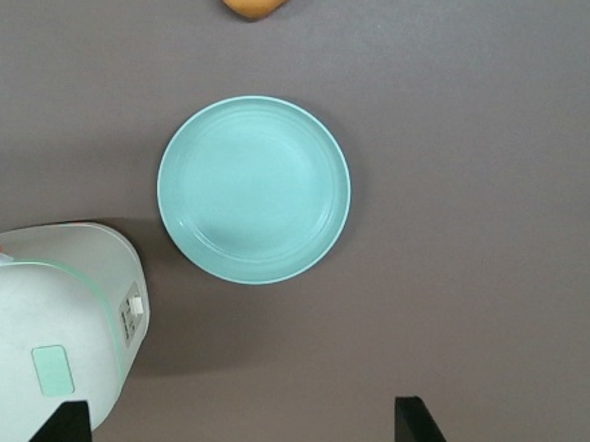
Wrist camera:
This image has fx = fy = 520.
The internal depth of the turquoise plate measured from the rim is 1.8 cm.
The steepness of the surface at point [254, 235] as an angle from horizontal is 1 degree.
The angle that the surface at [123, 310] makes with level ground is 87 degrees.
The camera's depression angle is 74 degrees.
